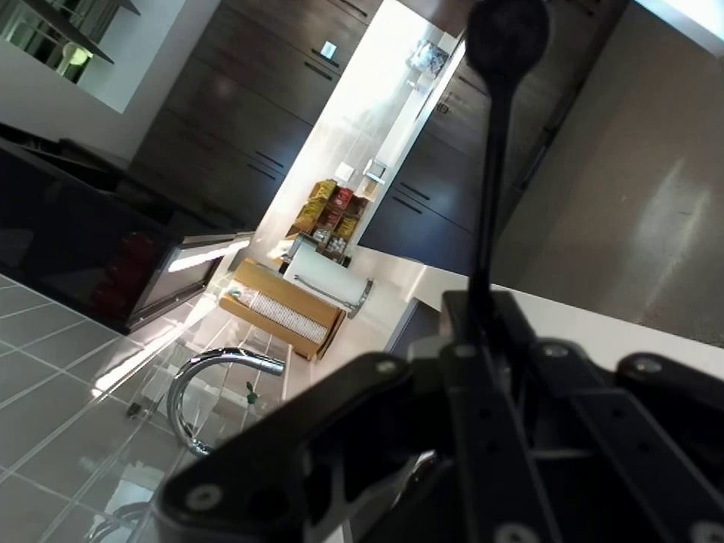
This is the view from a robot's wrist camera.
What depth would a depth sensor at the camera report for the spot at pixel (409, 467)?
From the viewpoint of this photo, the spot at pixel (409, 467) is 0.14 metres away.
Work out how far the black spoon at (495, 151) is from the camera's viewpoint.
Looking through the camera, the black spoon at (495, 151) is about 0.14 metres away.
What's the as-the-crow-flies distance from the spot at pixel (277, 304) to the black spoon at (495, 151)?
The 3D distance between the spot at pixel (277, 304) and the black spoon at (495, 151) comes to 2.19 metres.
Tell me the distance from the viewpoint to the spot at pixel (72, 397).
The image puts the spot at pixel (72, 397) at a depth of 1.22 metres.
